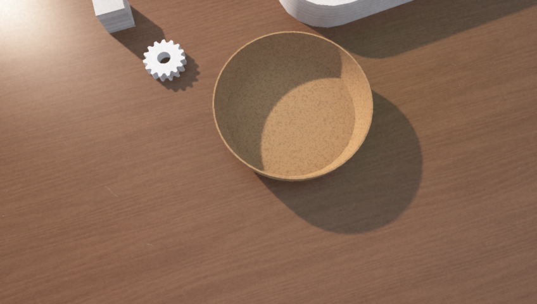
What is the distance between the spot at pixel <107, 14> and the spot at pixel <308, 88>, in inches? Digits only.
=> 7
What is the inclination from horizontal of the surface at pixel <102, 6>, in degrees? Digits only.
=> 0
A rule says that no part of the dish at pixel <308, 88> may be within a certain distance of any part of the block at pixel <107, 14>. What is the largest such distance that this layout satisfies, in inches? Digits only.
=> 4
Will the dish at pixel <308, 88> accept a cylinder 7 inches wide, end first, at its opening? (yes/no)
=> no
